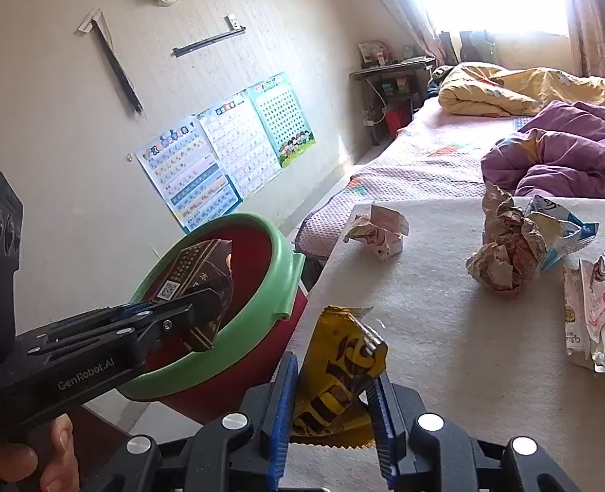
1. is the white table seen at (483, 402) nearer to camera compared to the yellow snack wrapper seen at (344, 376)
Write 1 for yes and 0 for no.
0
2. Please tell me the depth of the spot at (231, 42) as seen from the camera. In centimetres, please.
158 centimetres
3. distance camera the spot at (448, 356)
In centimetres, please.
21 centimetres
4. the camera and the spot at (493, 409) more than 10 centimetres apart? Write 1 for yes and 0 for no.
1
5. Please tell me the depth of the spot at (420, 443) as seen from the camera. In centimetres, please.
6 centimetres
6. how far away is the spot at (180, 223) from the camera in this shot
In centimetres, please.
153 centimetres
